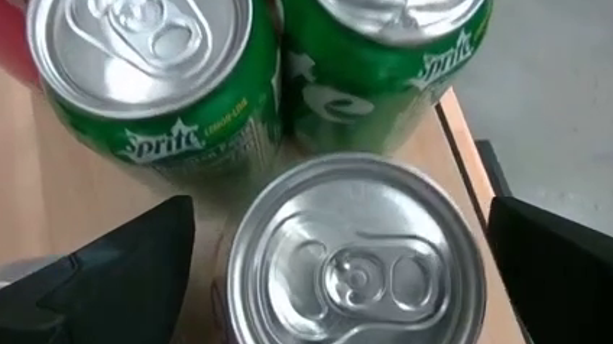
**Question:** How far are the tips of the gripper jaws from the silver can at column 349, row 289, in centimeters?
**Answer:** Roughly 1.6 centimeters.

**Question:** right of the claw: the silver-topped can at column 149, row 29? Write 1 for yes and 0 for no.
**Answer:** 0

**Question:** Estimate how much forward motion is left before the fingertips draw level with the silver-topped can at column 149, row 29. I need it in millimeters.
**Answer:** Roughly 19 millimeters.

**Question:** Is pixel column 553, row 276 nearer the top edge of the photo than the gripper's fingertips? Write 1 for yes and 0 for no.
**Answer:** 0.

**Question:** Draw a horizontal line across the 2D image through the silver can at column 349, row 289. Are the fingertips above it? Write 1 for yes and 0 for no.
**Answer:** 1.

